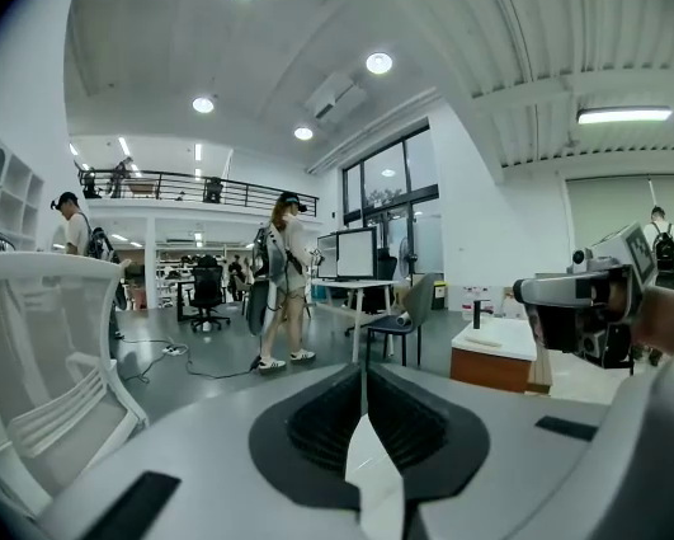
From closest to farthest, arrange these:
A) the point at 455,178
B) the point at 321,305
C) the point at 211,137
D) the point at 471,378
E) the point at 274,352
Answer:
the point at 471,378 < the point at 274,352 < the point at 321,305 < the point at 455,178 < the point at 211,137

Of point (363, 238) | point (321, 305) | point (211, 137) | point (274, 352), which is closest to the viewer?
point (363, 238)

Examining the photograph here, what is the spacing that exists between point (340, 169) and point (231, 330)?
237.44 inches

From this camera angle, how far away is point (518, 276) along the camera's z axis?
2437mm

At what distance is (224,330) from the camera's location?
8.785 feet

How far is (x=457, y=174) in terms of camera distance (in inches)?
125.72

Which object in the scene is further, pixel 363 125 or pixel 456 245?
pixel 363 125

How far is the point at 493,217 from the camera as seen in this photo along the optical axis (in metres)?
2.75

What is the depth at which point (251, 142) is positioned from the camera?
17.446ft

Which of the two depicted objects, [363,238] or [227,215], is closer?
[363,238]

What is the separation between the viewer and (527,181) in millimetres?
2192

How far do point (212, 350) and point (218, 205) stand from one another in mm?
4537

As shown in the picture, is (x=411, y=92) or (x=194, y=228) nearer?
(x=411, y=92)

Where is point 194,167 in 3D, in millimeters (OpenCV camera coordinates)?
(-4362, -3048, 4819)

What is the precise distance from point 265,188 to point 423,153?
489.2 cm

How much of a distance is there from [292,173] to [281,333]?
19.880ft

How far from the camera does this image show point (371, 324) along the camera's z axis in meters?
1.48

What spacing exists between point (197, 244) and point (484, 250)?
7107mm

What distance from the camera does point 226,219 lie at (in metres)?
5.29

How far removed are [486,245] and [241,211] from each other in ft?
20.87

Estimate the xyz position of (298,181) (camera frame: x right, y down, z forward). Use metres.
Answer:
(-1.471, -3.310, 6.828)

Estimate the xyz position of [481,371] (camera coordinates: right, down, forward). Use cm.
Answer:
(69.4, 50.8, 72.1)

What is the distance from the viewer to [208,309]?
2878 mm
